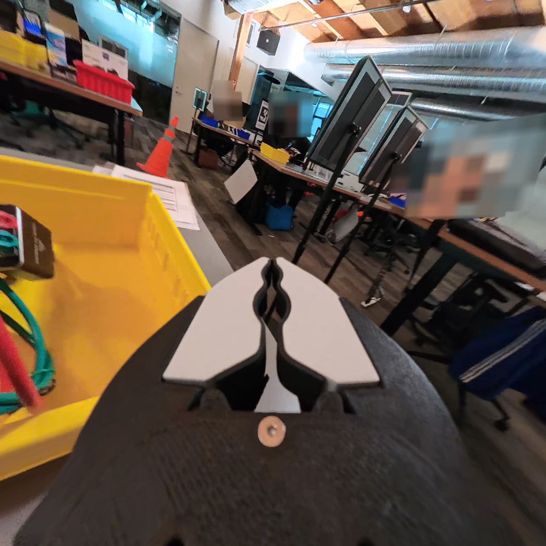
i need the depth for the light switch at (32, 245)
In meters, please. Roughly 0.194 m from the viewpoint.
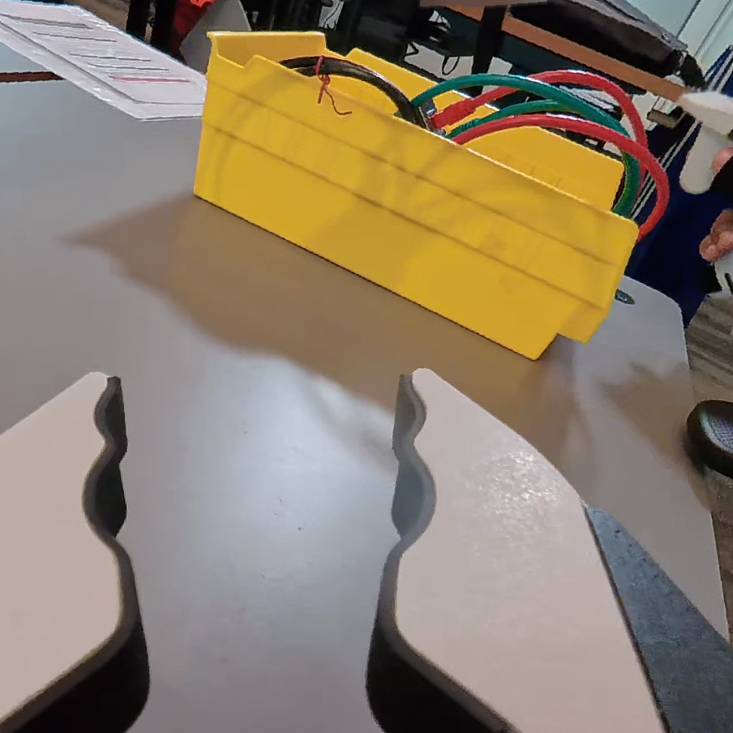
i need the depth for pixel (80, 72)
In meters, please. Roughly 0.607 m from the viewpoint.
